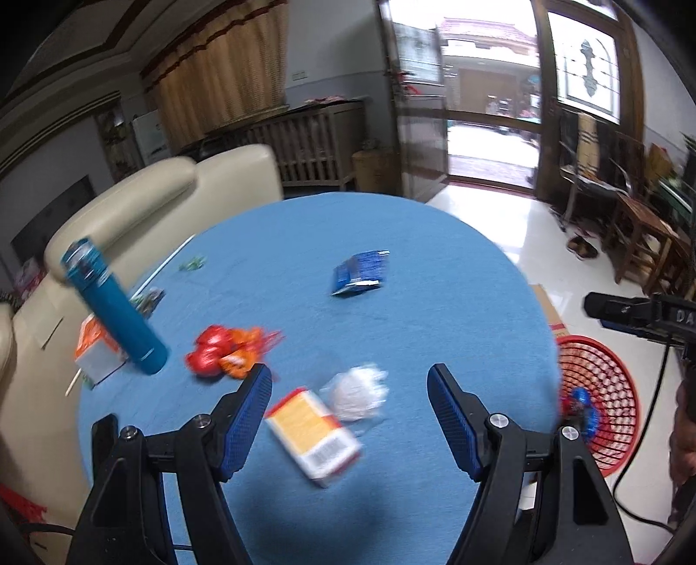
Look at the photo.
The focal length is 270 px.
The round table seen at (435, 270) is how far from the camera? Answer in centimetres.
41.2
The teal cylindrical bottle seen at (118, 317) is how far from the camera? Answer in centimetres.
26.0
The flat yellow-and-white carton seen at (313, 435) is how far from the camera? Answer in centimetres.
20.2
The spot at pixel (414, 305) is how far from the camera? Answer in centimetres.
36.2
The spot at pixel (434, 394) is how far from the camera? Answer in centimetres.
10.4
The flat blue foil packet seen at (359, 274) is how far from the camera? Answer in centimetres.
39.3
